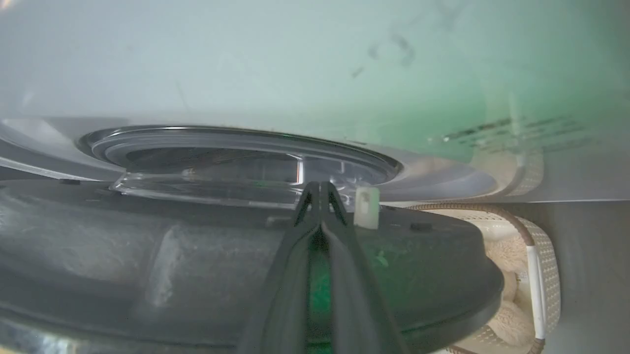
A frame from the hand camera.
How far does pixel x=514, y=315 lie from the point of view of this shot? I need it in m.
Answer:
It's about 0.364 m away.
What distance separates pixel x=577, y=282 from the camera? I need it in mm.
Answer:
367 mm, roughly.
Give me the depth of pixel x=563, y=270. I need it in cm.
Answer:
It's 37.4 cm away.
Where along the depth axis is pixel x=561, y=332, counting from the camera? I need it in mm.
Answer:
It's roughly 372 mm from the lens.
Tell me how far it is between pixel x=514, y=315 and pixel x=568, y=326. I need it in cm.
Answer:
I'd say 10.6 cm.
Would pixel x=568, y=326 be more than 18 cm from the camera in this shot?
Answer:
Yes.
